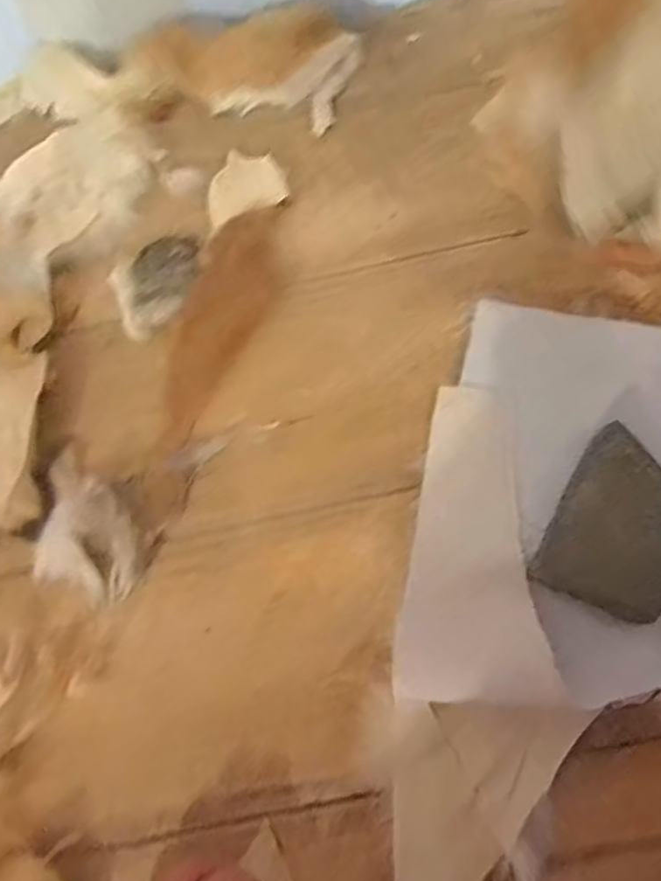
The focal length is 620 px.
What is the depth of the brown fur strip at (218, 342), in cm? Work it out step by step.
Edges: (270, 206), (169, 453)
Actual span ≈ 24.0 cm
Span in the image = √((270 - 169)² + (453 - 206)²) = 267 px
Distance from the camera = focal length · actual span / span in the image = 620 · 24.0 / 267 = 55.7 cm
